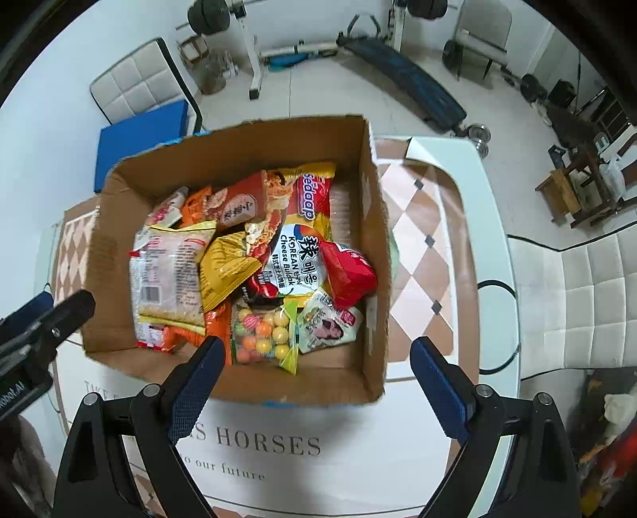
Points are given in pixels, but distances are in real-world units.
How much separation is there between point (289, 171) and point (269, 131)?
0.171 feet

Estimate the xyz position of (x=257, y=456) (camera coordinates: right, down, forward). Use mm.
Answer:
(-69, 218, 222)

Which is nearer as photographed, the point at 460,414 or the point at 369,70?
the point at 460,414

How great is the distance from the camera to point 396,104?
1.089 m

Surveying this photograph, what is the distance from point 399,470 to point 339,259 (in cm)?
25.8

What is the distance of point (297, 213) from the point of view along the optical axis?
0.229 m

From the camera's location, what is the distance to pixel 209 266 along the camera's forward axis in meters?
0.217

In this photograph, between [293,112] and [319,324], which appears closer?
[319,324]

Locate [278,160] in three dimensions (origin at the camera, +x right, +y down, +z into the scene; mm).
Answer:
(-41, -120, 247)

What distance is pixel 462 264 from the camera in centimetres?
24.8

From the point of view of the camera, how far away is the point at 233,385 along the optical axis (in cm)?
17.2

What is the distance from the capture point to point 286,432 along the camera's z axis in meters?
0.227

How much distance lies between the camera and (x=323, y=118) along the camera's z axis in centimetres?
19.1

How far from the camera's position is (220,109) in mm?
1183

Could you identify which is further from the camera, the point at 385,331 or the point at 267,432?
the point at 267,432

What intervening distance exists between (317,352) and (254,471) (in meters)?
0.181

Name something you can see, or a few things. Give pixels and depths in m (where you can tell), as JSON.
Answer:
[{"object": "open cardboard box", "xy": [378, 239], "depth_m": 0.177}, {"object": "yellow-edged clear packet", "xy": [167, 275]}, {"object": "red triangular packet", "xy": [348, 271], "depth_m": 0.192}]

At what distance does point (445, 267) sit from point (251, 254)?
20.9cm
